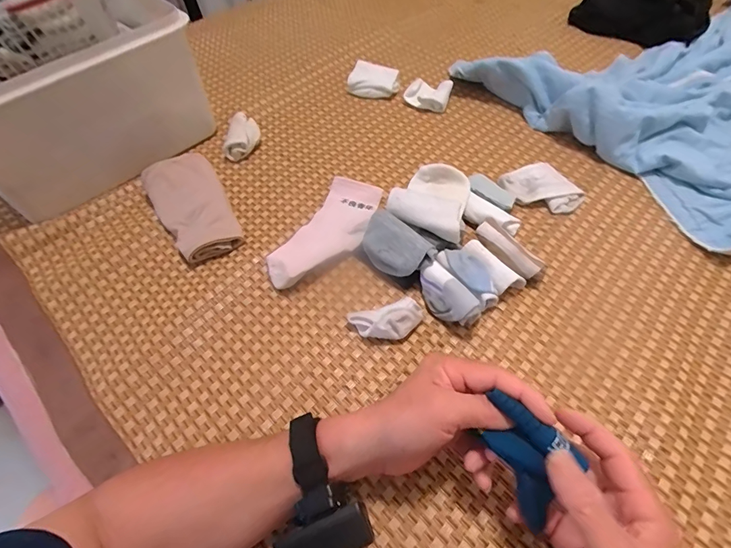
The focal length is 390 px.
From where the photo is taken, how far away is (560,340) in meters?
0.443

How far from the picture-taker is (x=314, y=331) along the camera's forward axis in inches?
18.02

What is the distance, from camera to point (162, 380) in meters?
0.433

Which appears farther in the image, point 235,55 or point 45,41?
point 235,55

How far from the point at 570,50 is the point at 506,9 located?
9.65 inches

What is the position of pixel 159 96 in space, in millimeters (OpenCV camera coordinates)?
(-297, -256, 569)

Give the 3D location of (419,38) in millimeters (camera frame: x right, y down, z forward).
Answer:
(119, -524, 878)

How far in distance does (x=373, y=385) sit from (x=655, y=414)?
0.914 feet

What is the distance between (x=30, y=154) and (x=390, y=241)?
0.471 meters

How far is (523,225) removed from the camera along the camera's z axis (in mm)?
543

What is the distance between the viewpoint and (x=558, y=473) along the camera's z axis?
261 millimetres

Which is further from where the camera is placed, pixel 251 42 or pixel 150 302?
pixel 251 42

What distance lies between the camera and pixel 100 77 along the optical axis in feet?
1.586

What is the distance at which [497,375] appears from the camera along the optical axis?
0.309 metres

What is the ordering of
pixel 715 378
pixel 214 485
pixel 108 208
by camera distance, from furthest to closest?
pixel 108 208, pixel 715 378, pixel 214 485

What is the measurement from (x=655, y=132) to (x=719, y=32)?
45.2cm

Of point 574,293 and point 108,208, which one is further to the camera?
point 108,208

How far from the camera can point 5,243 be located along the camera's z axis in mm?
522

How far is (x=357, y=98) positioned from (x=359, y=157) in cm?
16.5

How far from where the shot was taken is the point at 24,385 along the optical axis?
47.1cm

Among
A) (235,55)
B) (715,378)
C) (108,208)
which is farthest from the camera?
(235,55)

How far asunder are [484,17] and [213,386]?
1008mm

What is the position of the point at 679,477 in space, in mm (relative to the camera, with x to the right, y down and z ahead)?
(283, 183, 356)
